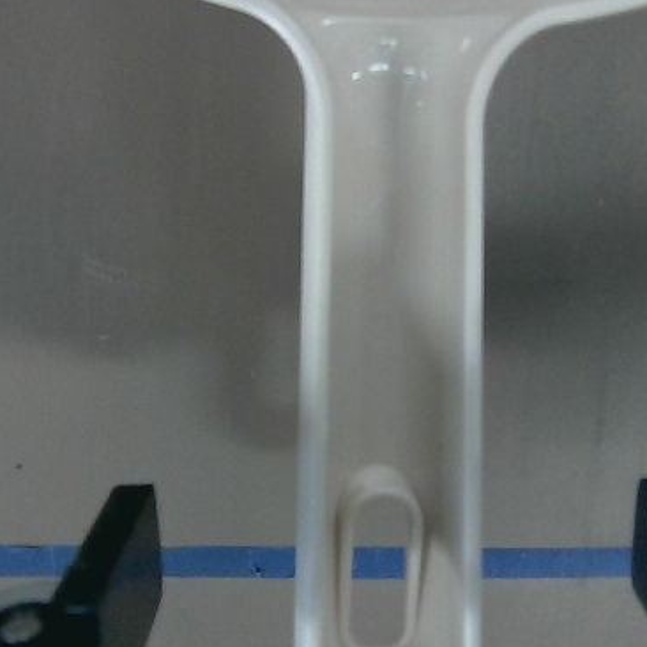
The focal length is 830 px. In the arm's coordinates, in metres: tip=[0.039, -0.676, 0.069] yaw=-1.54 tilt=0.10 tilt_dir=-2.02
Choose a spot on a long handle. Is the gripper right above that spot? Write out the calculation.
Long handle: at (389, 403)
Where the gripper would land: (375, 424)
Error right in the image ≈ 0.003 m
Error up in the image ≈ 0.005 m
Image right, in the arm's axes = (cos(yaw), sin(yaw)) = (cos(-1.54), sin(-1.54)) = (0.031, -1.000)
Image up, in the arm's axes = (-sin(yaw), cos(yaw)) = (1.000, 0.031)
Move = error right * image right + error up * image up = 0.003 * (0.031, -1.000) + 0.005 * (1.000, 0.031) = (0.005, -0.003) m
New position = tip + move = (0.039, -0.676) + (0.005, -0.003) = (0.044, -0.679) m
Distance to move = sqrt(0.005^2 + (-0.003)^2) = 0.006 m
Lined up (within 0.02 m)? 0.006 < 0.02, so yes
